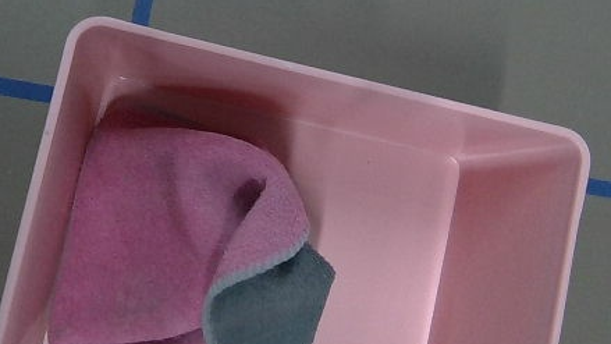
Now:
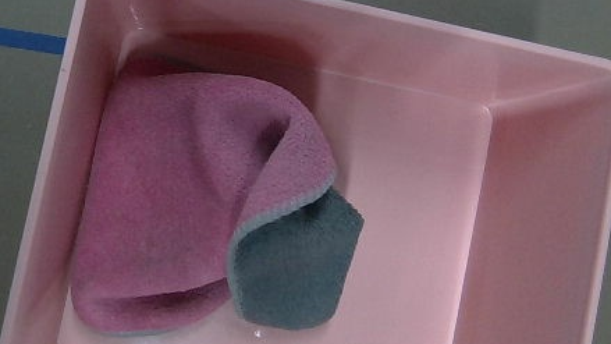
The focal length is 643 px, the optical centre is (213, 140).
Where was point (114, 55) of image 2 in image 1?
[95, 107]
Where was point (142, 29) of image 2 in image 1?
[124, 81]
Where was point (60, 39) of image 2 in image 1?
[42, 88]
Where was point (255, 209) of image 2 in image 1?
[231, 267]
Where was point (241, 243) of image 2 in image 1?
[217, 297]
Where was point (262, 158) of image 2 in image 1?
[238, 213]
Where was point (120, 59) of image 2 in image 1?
[101, 109]
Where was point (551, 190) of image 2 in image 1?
[513, 245]
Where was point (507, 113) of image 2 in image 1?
[473, 166]
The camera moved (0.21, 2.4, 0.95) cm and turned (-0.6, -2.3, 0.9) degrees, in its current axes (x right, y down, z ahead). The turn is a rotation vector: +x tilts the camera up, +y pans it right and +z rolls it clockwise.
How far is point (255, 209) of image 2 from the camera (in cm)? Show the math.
In image 1: (231, 267)
Lens distortion: small
Without the rotation = (231, 267) rotated by (0.6, 2.3, -0.9) degrees = (259, 260)
Disparity in y = 260 - 209 = 51 px
Pixels from centre = 260 - 140 = 120 px
Depth = (focal length * move down - pixels from centre * move ahead) / disparity = (643 * 2.4 - 120 * 0.95) / 51 = (1543.2 - 114) / 51 = 1429.2 / 51 = 28.0 cm
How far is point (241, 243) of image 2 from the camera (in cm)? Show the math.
In image 1: (217, 297)
Lens distortion: small
Without the rotation = (217, 297) rotated by (0.6, 2.3, -0.9) degrees = (245, 290)
Disparity in y = 290 - 243 = 47 px
Pixels from centre = 290 - 140 = 150 px
Depth = (focal length * move down - pixels from centre * move ahead) / disparity = (643 * 2.4 - 150 * 0.95) / 47 = (1543.2 - 142.5) / 47 = 1400.7 / 47 = 29.8 cm
